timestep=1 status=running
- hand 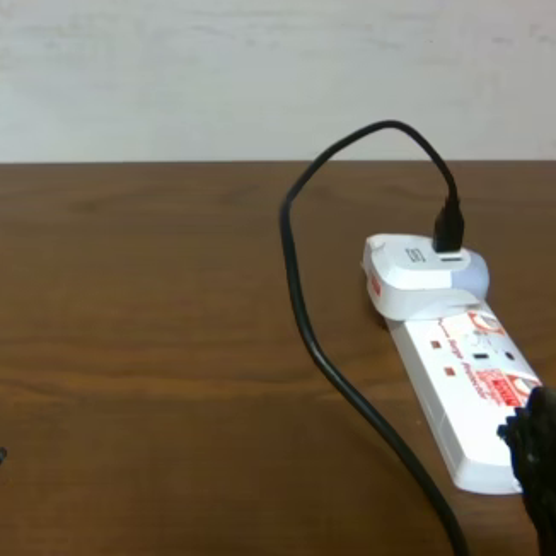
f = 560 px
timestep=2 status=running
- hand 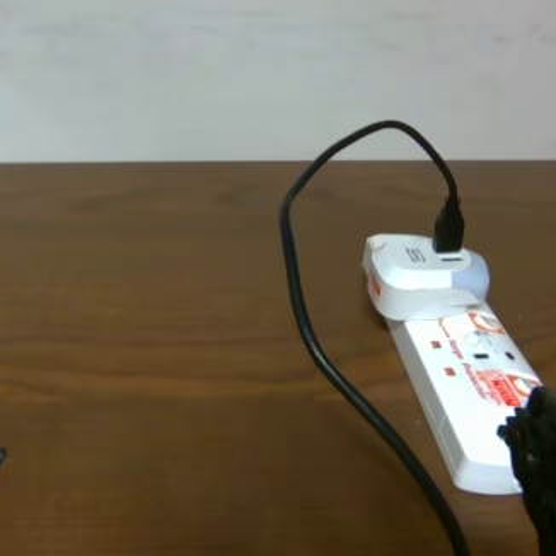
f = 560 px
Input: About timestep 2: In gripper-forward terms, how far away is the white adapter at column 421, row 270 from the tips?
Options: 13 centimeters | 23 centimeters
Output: 23 centimeters
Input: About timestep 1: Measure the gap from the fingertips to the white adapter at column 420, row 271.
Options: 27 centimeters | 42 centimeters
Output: 27 centimeters
